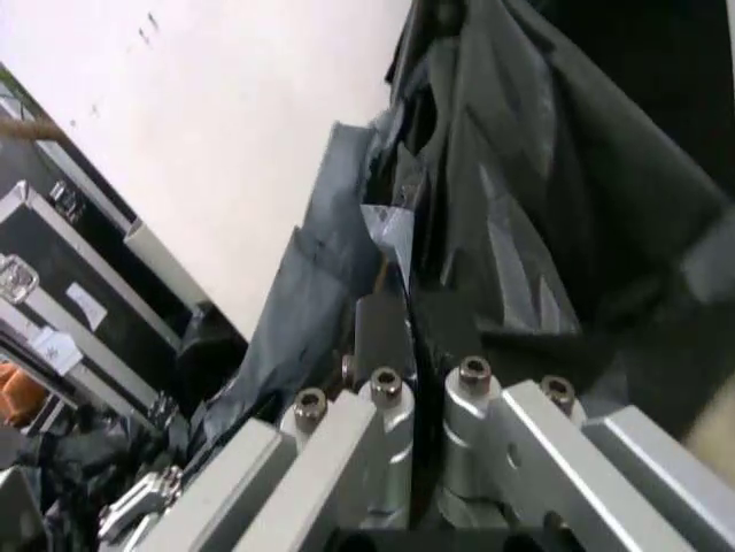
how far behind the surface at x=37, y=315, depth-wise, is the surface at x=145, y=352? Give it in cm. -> ~18.8 cm
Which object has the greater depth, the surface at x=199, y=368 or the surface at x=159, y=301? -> the surface at x=159, y=301
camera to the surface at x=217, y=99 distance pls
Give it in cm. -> ~56.6 cm
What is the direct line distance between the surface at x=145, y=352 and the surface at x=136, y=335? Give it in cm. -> ~5.0 cm
